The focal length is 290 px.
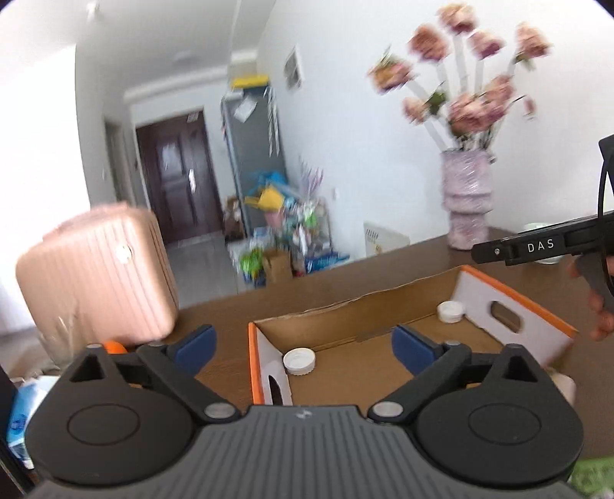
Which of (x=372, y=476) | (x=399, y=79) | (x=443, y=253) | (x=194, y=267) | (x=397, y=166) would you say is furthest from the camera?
(x=194, y=267)

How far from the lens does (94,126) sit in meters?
2.164

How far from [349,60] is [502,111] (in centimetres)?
112.0

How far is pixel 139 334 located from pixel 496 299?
0.560 meters

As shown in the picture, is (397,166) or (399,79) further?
(397,166)

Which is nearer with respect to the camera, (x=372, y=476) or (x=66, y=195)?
(x=372, y=476)

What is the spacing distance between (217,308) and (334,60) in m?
1.520

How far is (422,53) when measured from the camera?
0.382 metres

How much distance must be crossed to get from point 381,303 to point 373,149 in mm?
1148

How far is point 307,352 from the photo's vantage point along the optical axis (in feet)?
1.172

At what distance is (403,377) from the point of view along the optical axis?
30.4 centimetres

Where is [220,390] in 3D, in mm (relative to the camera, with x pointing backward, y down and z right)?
(-330, 172, -109)

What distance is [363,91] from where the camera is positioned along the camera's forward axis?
1.232 metres

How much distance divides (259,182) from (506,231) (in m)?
2.302

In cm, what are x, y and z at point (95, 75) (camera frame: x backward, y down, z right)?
(-205.3, -202.1, -234.1)

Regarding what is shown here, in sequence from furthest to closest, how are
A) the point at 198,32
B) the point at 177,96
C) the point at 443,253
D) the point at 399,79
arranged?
the point at 177,96, the point at 198,32, the point at 443,253, the point at 399,79

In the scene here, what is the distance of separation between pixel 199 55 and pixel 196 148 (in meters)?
1.563

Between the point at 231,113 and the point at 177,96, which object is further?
the point at 177,96

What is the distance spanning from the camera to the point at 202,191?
14.217ft

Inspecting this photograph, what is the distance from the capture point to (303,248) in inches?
84.55

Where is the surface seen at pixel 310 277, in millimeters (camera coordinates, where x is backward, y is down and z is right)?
(-626, 45, 11)

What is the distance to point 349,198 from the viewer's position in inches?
68.80

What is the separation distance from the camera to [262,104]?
2.688 metres
